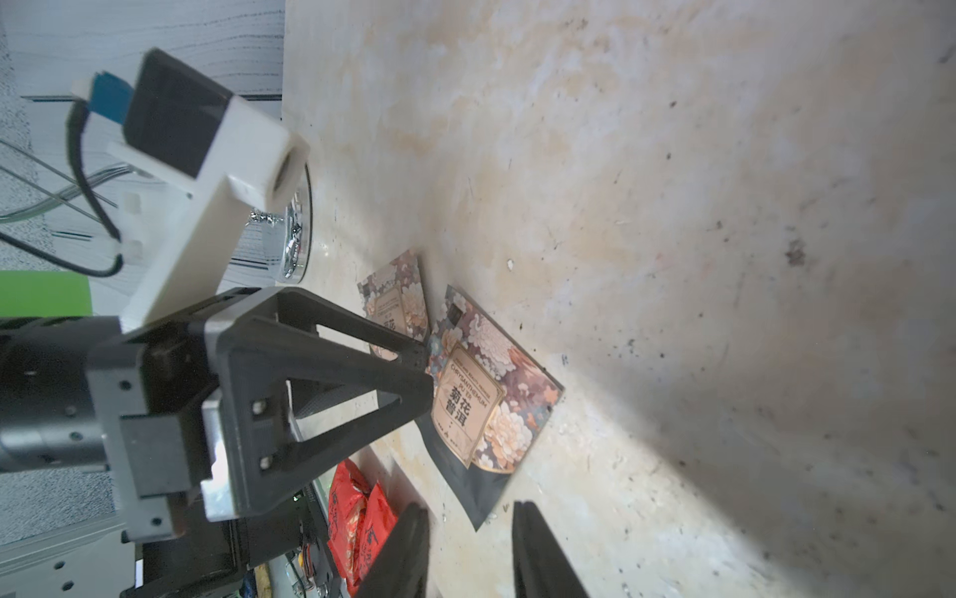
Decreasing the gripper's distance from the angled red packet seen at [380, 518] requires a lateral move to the left.
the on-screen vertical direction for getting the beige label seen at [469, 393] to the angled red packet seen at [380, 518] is down
